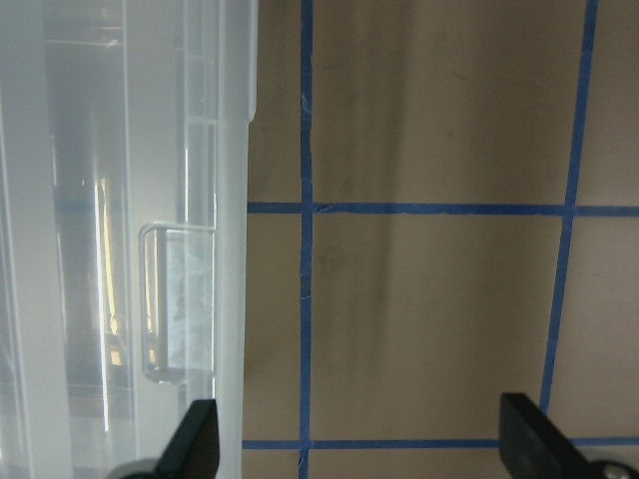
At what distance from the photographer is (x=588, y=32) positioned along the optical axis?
388mm

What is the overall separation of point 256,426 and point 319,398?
6.9cm

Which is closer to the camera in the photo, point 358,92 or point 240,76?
point 240,76

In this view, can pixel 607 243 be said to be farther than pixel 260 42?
Yes

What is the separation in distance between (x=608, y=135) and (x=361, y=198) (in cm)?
22.3

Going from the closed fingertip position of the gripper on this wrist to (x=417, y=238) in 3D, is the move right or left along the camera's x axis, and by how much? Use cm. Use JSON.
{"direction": "right", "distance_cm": 7.6}

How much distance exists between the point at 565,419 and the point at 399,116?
1.132 ft

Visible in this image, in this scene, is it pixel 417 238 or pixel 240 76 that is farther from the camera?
pixel 417 238

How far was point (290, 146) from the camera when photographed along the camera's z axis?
40.0cm

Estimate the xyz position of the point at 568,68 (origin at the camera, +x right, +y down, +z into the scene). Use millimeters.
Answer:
(210, -146, 394)

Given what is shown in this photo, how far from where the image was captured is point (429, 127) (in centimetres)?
40.1

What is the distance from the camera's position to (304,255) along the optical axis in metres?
0.422

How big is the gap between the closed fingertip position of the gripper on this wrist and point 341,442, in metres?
0.339

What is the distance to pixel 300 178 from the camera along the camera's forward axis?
16.01 inches

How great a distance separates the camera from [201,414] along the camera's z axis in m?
0.134

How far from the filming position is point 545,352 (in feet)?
1.475

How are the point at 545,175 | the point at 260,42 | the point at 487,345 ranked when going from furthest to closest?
the point at 487,345 → the point at 545,175 → the point at 260,42

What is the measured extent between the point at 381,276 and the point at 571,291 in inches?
7.11

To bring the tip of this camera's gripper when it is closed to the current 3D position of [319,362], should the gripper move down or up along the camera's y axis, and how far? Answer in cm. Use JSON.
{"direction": "down", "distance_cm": 6.0}

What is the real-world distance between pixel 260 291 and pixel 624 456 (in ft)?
1.359

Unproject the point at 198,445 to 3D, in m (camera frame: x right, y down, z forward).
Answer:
(-0.033, 0.055, 0.123)

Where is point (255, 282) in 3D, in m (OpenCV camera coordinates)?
(-0.061, 0.040, 0.425)

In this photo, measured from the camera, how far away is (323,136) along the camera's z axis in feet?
1.312

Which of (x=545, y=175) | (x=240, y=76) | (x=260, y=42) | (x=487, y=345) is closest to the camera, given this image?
(x=240, y=76)

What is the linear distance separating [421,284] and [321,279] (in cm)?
9.3

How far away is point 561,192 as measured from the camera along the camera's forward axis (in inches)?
16.39

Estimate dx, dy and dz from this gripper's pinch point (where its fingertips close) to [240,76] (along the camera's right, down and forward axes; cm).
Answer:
(-5.8, -15.1, 10.6)
